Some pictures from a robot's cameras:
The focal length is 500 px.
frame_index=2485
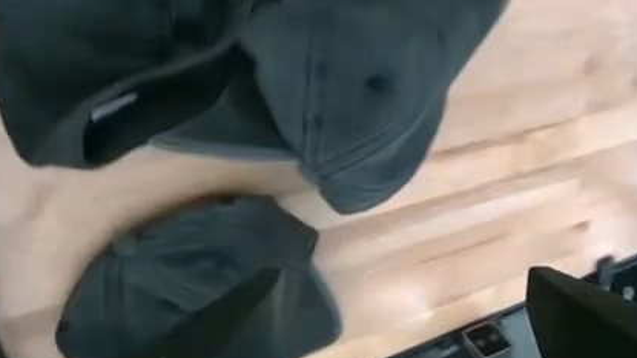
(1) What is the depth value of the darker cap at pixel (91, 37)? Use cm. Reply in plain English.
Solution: It's about 27.3 centimetres away.
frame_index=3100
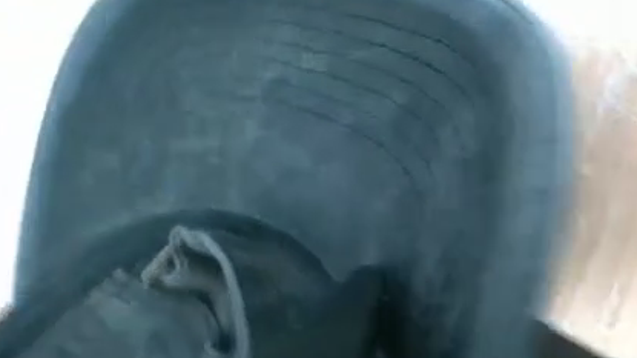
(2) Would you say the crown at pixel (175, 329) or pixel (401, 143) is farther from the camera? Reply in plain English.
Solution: The crown at pixel (175, 329) is the farther one.
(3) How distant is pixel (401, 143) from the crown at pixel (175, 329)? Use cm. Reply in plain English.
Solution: Roughly 8.5 centimetres in a straight line.
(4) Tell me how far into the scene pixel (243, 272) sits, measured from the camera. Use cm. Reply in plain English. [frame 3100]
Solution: I'd say 13.4 centimetres.
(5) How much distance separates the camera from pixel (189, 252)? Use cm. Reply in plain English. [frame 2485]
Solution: About 36.3 centimetres from the camera.
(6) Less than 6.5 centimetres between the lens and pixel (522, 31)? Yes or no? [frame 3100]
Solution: no
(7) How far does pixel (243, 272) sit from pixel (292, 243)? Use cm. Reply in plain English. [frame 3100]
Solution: Around 1.5 centimetres, point to point.
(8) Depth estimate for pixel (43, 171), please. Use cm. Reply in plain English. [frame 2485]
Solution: It's 32.5 centimetres away.
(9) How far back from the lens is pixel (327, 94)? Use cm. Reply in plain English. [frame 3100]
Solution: 13.1 centimetres, roughly.
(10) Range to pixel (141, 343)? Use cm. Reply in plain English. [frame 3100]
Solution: Pixel (141, 343) sits about 14.9 centimetres away.
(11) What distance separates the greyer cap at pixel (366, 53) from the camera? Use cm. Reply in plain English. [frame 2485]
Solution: The greyer cap at pixel (366, 53) sits about 28.1 centimetres away.
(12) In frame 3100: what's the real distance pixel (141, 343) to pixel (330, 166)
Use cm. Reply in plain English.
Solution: Close to 7.8 centimetres.
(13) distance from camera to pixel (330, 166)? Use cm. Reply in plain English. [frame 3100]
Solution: 13.0 centimetres.
